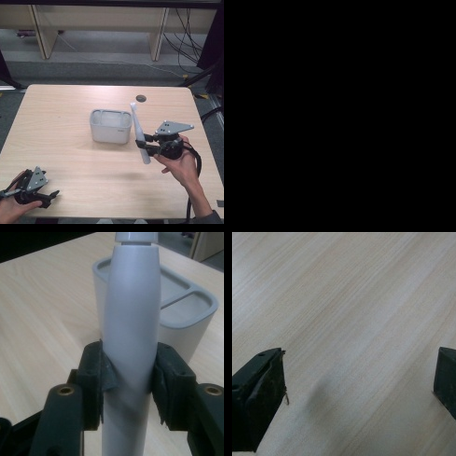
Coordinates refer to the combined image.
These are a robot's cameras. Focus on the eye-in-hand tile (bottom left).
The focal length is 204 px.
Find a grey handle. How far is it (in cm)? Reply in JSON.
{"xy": [132, 321], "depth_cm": 7.9}
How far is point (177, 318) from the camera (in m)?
0.204
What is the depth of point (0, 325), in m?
0.349
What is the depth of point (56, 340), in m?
0.324
